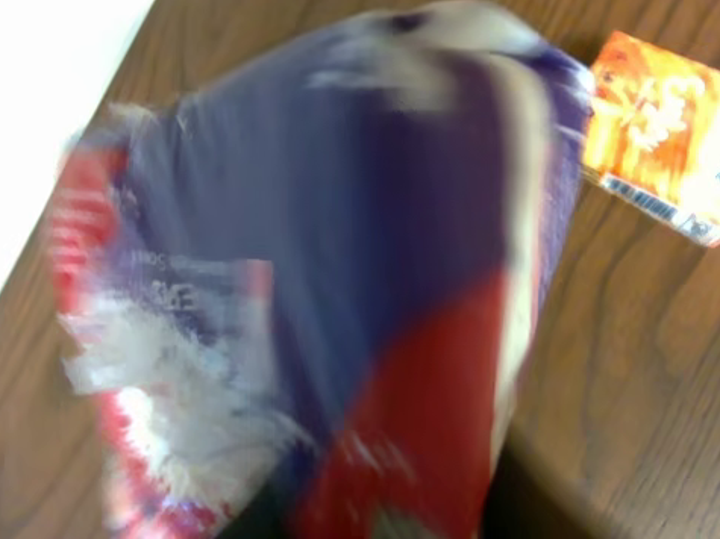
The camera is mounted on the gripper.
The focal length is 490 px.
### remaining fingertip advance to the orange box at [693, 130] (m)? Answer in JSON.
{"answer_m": 0.103}

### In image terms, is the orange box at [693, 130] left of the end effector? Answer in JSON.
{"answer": false}

